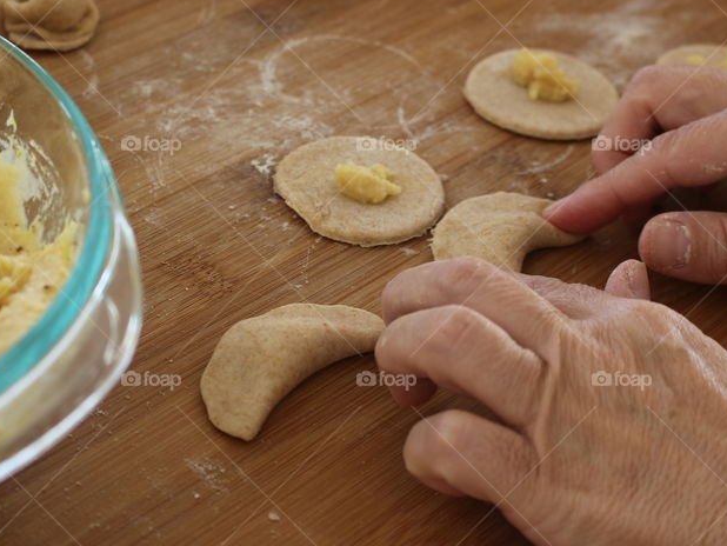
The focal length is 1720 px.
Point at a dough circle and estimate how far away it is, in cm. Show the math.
Pixel: (349, 213)
Edge pixels: (273, 175), (442, 206)
Size in the image = √((442 - 273)² + (206 - 175)²) = 172 px
Actual size ≈ 6.0 cm
Depth = focal length × actual size / size in the image = 1720 × 6.0 / 172 = 60.0 cm
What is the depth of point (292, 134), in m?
0.631
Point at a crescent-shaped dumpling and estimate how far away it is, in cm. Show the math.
Pixel: (279, 359)
Edge pixels: (206, 404), (361, 310)
Size in the image = √((361 - 206)² + (404 - 310)²) = 181 px
Actual size ≈ 5.6 cm
Depth = focal length × actual size / size in the image = 1720 × 5.6 / 181 = 53.2 cm
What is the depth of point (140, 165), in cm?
60.8
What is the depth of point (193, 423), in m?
0.522
